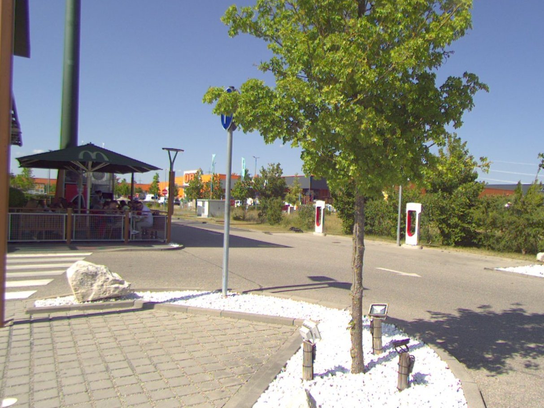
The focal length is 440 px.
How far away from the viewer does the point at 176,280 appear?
25.6ft

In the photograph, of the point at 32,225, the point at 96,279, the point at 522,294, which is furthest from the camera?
the point at 32,225

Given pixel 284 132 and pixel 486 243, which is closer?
pixel 284 132

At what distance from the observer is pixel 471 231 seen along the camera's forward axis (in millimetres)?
18970

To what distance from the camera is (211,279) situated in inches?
308

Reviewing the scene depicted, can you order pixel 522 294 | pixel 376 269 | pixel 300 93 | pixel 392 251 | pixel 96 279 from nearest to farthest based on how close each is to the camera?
pixel 300 93 → pixel 96 279 → pixel 522 294 → pixel 376 269 → pixel 392 251

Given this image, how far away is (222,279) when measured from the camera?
25.4 ft

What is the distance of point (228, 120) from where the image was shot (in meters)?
3.71

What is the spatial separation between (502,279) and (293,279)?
16.9 ft

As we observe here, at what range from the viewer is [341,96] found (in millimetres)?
3412

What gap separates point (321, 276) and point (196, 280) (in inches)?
96.3

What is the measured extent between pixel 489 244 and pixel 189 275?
49.5 ft

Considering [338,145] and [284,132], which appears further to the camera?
[284,132]

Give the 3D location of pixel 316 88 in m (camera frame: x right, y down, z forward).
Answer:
(0.29, -0.73, 2.89)

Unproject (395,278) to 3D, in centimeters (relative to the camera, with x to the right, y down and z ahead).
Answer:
(254, 148, 899)

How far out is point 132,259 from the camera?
33.3 feet

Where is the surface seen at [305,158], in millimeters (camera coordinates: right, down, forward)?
(283, -367, 3732)

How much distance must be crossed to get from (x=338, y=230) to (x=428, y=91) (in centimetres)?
2254

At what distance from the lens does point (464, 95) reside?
3.86 meters

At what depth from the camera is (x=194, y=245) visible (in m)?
14.0

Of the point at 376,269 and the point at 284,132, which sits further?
the point at 376,269

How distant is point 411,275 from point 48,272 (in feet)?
23.9

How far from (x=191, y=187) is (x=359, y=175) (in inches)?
2041
